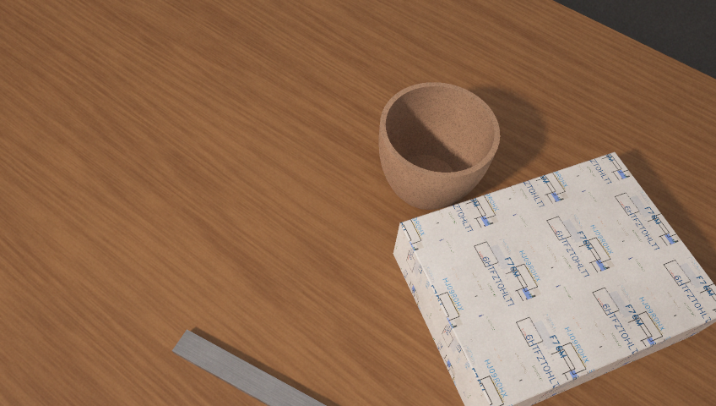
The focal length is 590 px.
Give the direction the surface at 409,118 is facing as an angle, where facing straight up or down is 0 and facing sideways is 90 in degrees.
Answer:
81°
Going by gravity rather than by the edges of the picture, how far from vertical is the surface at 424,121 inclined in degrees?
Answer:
12°
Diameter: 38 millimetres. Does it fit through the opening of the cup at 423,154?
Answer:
yep
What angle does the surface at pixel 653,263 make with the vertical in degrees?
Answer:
90°
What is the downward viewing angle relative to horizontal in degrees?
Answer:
58°
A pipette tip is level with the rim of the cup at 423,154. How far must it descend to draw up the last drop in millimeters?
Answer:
70 millimetres
